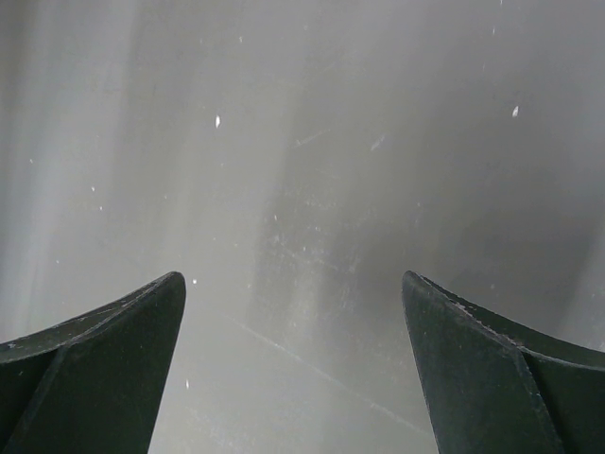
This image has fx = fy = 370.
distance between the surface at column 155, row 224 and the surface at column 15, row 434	0.222 meters
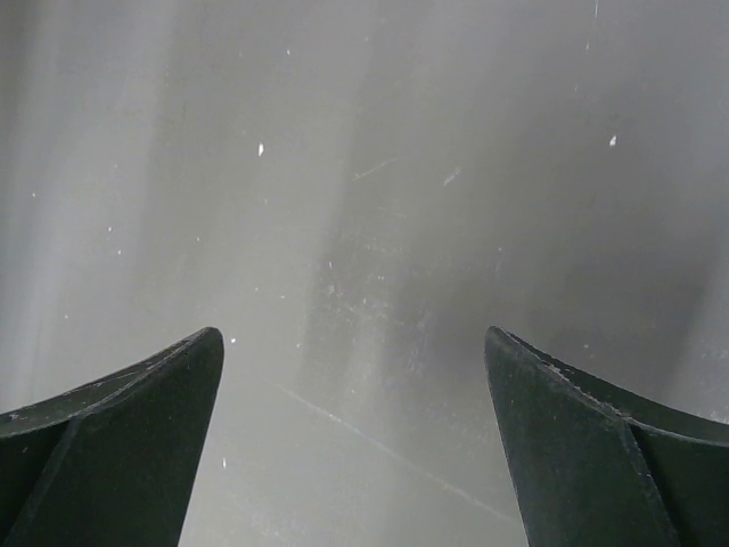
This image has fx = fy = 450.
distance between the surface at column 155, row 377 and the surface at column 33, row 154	0.403 meters
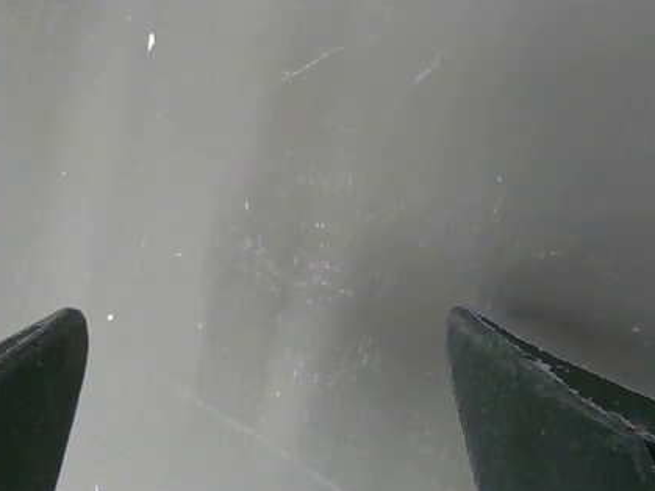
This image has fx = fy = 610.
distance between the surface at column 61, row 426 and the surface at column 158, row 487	0.107 meters
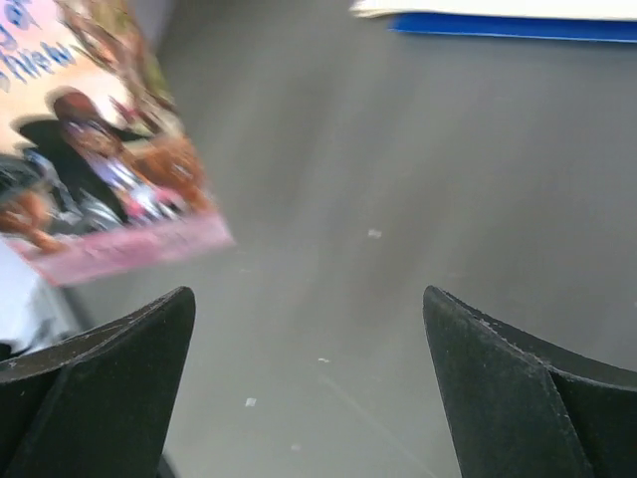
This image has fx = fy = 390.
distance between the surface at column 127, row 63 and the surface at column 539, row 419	0.225 meters
